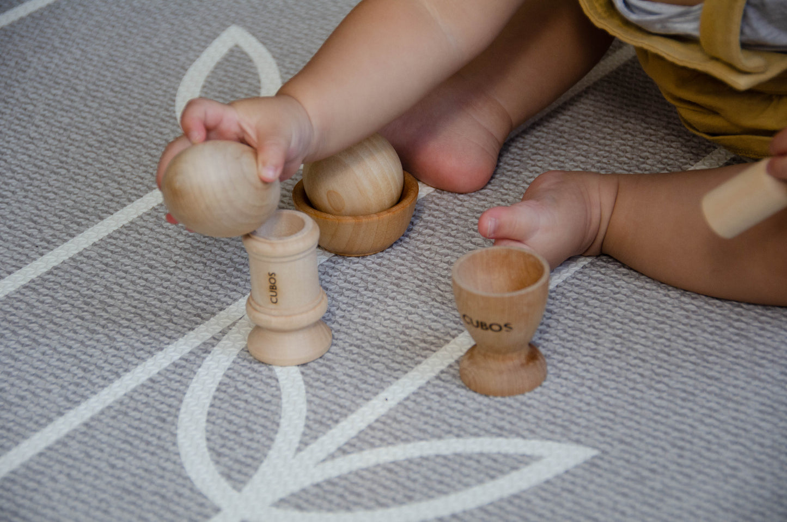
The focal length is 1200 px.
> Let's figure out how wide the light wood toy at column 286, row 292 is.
3.6 centimetres.
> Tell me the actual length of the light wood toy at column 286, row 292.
7.4 centimetres.
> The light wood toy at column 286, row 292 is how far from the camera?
57.4 centimetres.
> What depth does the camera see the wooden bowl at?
63.7 centimetres.
